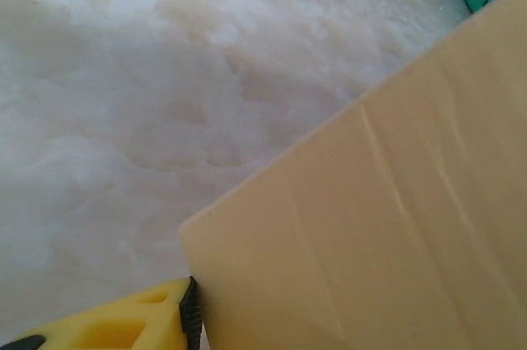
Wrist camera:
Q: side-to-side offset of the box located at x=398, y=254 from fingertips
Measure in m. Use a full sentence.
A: The left/right displacement of the box located at x=398, y=254 relative to the tool tip is 0.021 m to the right.
